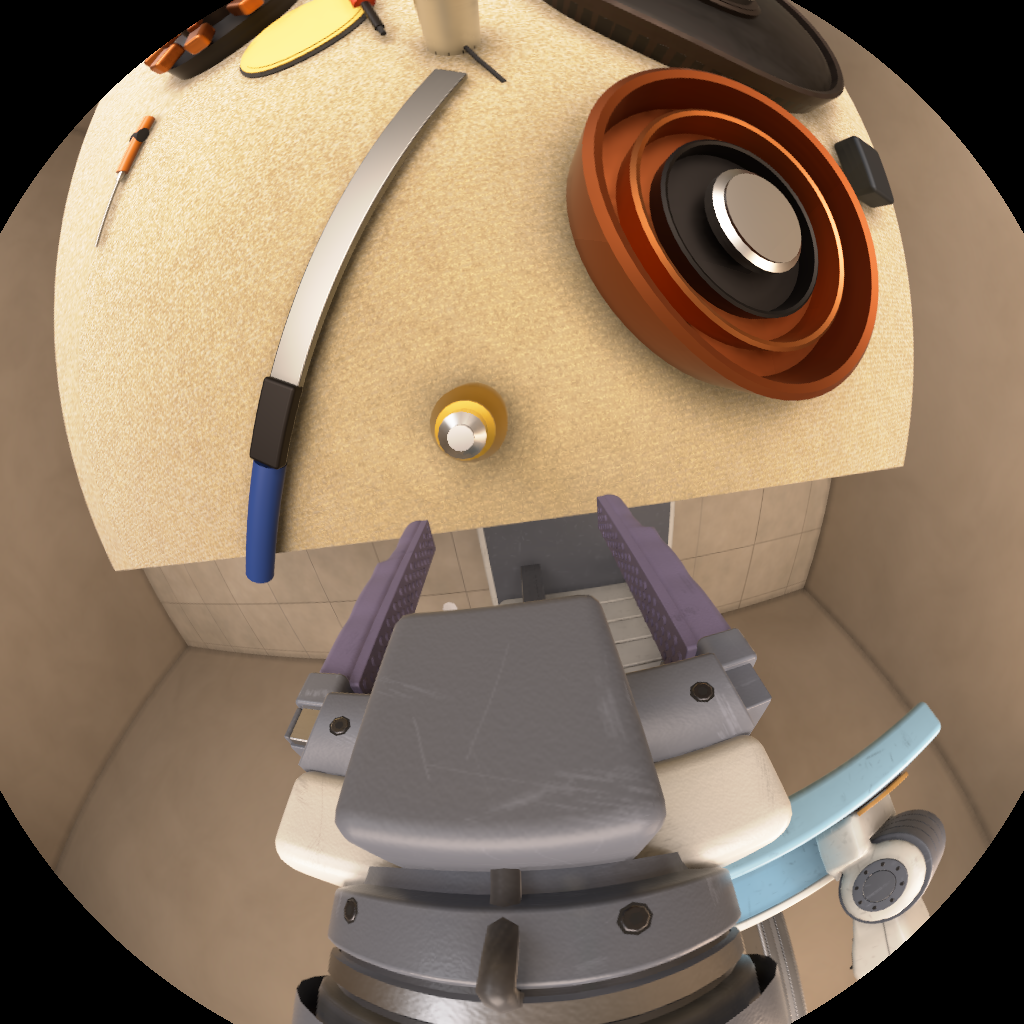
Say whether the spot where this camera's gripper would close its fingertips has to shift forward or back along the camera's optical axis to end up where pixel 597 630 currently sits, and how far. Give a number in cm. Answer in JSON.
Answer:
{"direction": "back", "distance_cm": 12.6}

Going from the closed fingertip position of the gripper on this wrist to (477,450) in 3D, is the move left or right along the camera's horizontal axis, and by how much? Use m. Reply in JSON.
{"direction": "left", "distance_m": 0.022}

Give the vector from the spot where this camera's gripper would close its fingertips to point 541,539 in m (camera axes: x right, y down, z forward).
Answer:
(0.078, 0.068, 0.771)

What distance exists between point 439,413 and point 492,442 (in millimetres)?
43

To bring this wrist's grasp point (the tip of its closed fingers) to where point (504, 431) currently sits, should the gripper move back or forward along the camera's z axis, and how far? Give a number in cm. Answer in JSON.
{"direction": "forward", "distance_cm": 7.4}

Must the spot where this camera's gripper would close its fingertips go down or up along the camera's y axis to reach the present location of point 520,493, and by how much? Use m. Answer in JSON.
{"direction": "up", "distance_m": 0.022}

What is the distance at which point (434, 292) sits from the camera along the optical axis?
0.244 m

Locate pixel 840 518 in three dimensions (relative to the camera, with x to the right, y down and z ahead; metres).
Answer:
(1.452, 0.029, 1.071)

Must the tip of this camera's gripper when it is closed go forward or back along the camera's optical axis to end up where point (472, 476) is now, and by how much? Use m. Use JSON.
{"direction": "forward", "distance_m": 0.142}

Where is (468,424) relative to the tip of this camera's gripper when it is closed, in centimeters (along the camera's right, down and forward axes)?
(-2.7, -5.7, 3.3)

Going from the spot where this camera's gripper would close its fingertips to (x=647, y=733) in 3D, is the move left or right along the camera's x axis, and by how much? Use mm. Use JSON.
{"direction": "right", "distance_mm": 21}

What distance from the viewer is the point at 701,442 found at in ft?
0.982

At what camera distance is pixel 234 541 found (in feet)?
1.100

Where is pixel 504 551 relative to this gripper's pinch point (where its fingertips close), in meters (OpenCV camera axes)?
(-0.021, 0.102, 0.784)

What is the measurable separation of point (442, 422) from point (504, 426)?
2.05 inches

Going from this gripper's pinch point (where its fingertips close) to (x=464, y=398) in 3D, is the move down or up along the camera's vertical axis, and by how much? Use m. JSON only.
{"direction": "up", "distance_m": 0.081}

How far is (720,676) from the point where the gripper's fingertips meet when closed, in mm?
125

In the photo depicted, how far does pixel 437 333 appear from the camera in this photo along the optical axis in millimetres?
259

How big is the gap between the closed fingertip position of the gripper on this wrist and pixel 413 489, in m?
0.174

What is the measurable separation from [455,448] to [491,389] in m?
0.082
